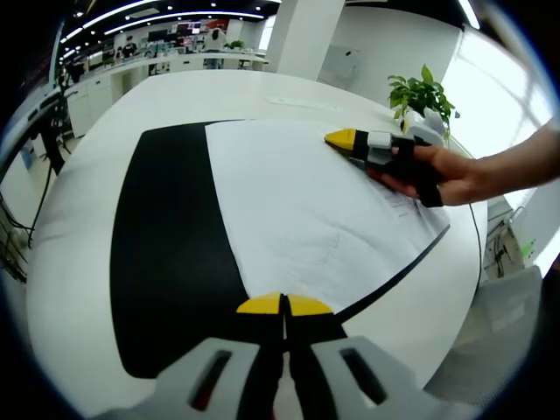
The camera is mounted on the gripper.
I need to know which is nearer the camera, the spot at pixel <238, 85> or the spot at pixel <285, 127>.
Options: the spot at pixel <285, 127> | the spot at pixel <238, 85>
the spot at pixel <285, 127>
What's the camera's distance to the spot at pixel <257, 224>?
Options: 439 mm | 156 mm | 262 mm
156 mm
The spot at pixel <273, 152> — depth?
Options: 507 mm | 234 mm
234 mm
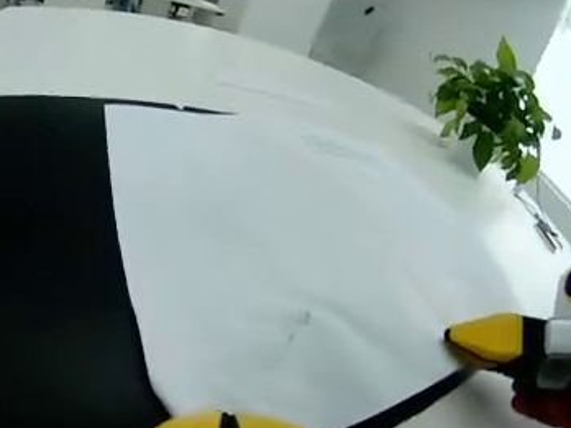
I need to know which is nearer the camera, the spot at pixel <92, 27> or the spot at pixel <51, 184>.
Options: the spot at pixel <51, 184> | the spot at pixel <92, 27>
the spot at pixel <51, 184>
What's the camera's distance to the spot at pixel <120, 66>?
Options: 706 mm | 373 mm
373 mm
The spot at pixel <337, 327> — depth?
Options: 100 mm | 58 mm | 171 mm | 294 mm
171 mm
